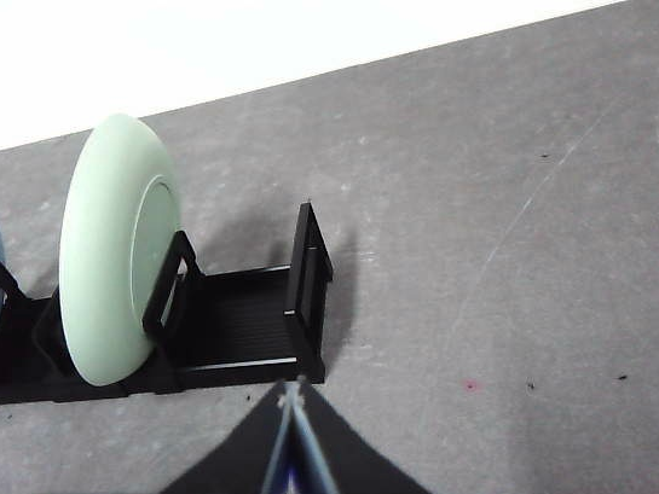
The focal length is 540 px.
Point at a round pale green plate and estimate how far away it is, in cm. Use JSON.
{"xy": [122, 208], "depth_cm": 33.5}
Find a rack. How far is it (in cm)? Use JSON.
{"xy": [247, 326], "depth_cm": 45.3}
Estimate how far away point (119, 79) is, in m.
0.802
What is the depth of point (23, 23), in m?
0.757
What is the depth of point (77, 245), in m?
0.311
